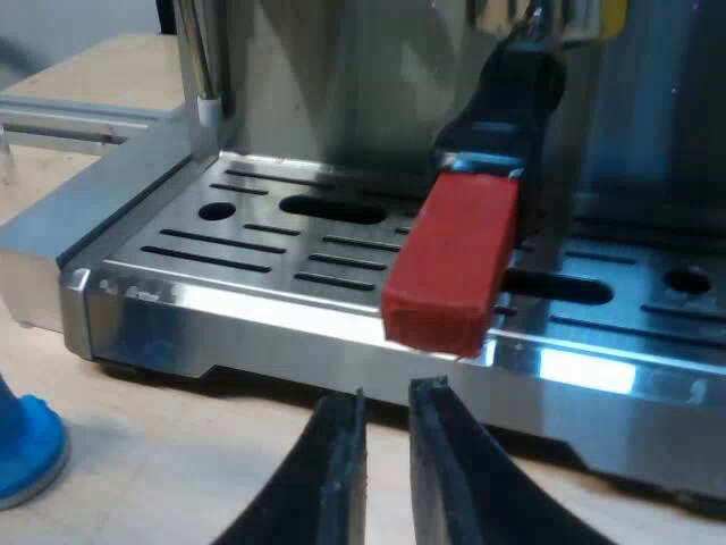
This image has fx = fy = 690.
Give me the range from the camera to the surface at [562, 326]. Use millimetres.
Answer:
269
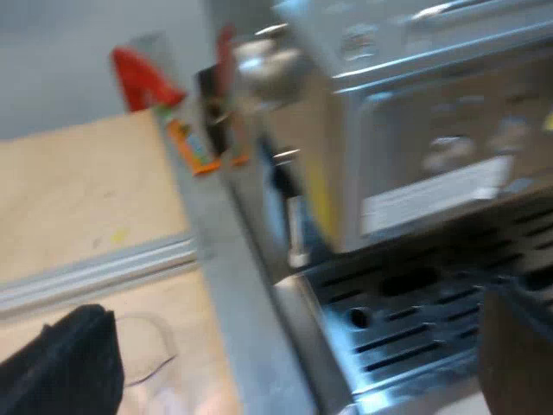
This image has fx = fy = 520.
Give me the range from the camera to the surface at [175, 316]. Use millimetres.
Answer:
490
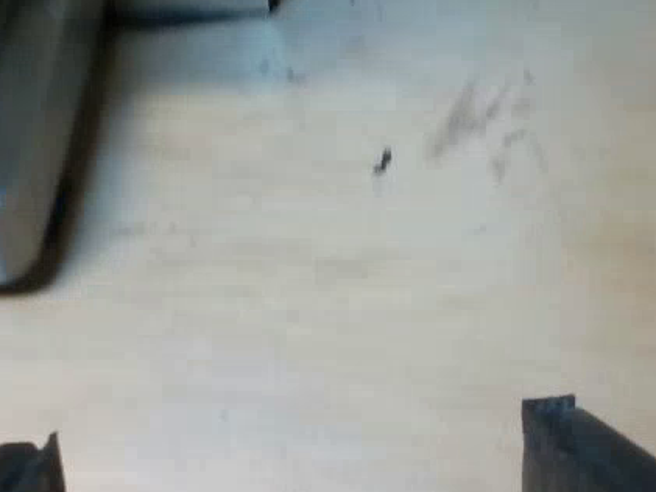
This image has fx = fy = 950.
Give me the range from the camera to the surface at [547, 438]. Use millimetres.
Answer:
108
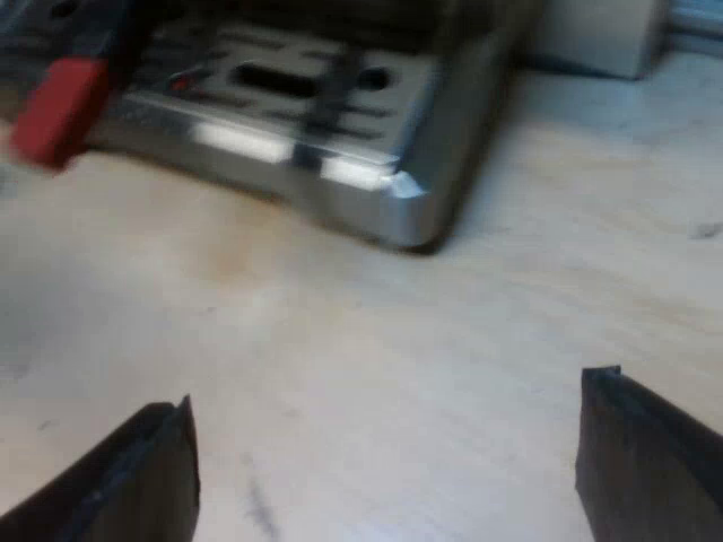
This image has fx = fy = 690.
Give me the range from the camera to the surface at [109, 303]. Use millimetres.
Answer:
407
